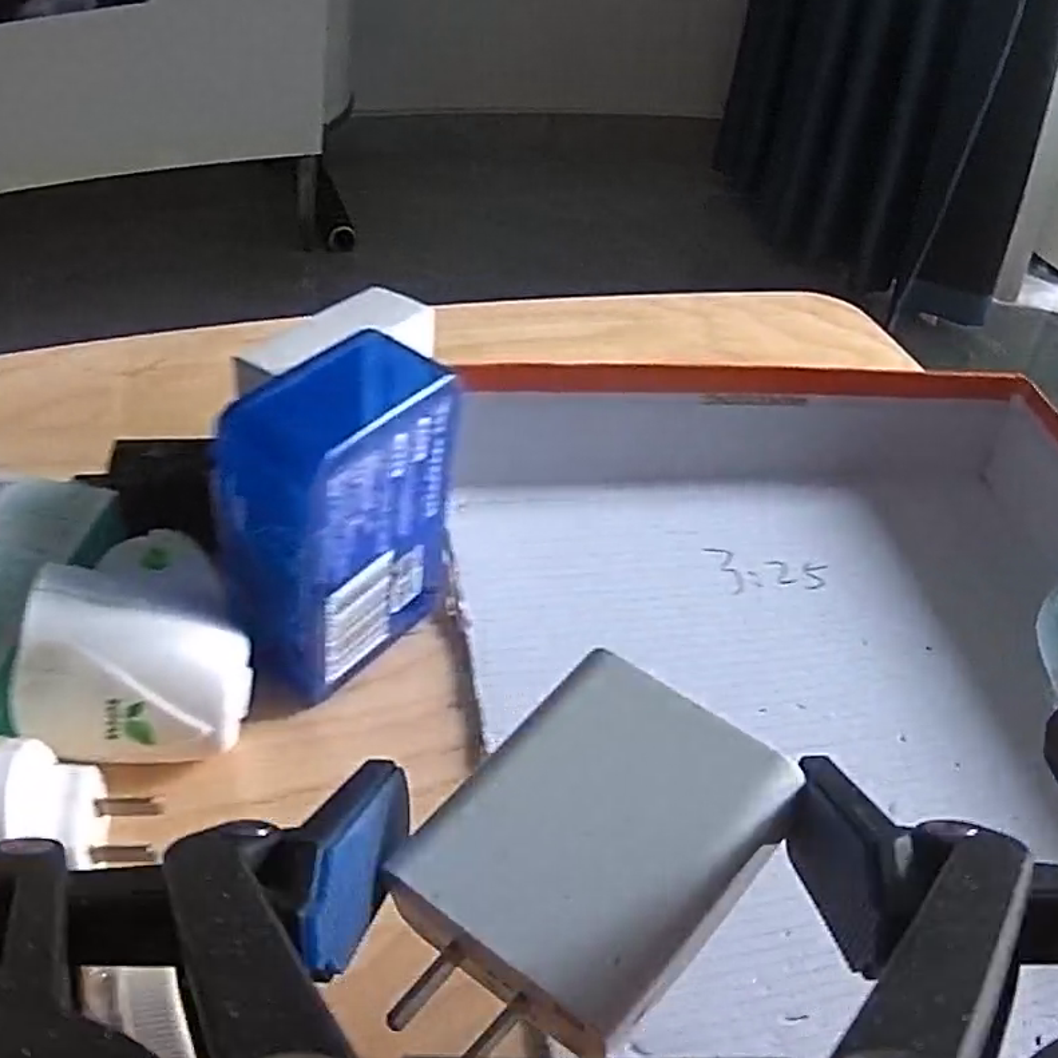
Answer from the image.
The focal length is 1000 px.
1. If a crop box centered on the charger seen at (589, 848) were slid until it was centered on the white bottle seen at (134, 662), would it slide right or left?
left
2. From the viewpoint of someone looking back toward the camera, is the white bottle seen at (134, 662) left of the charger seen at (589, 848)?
no
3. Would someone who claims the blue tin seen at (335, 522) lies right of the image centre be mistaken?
yes
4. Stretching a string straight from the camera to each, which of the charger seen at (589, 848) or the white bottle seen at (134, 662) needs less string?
the charger
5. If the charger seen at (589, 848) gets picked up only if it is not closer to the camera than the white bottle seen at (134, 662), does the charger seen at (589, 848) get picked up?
no
